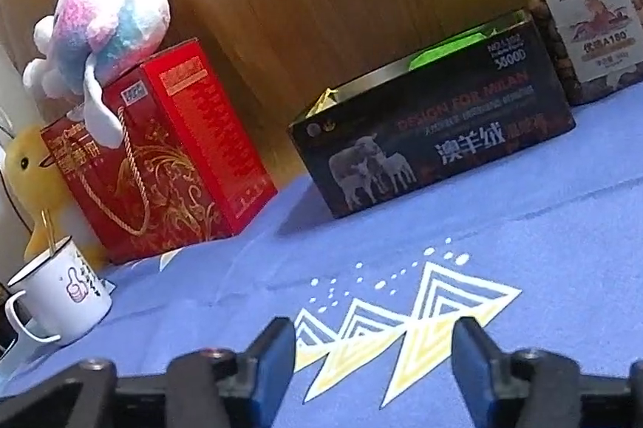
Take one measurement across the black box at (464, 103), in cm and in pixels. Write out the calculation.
Actual size ~ 19.8 cm
Opposite edges: (306, 169), (553, 67)
Size in pixels = sqrt((553 - 306)**2 + (169 - 67)**2) = 267 px
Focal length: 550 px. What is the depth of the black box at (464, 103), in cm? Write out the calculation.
Distance from the camera = focal length * actual size / size in pixels = 550 * 19.8 / 267 = 40.8 cm
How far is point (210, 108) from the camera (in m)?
0.55
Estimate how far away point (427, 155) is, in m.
0.40
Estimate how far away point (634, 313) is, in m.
0.18
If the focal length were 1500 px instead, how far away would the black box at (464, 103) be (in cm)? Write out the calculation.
Distance from the camera = focal length * actual size / size in pixels = 1500 * 19.8 / 267 = 111.2 cm
